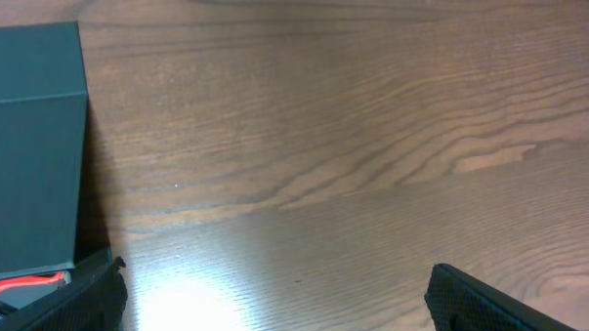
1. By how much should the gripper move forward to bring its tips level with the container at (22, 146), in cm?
21.9 centimetres
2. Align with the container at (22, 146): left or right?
left
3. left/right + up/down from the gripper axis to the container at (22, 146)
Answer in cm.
left 24.8 centimetres / down 3.2 centimetres
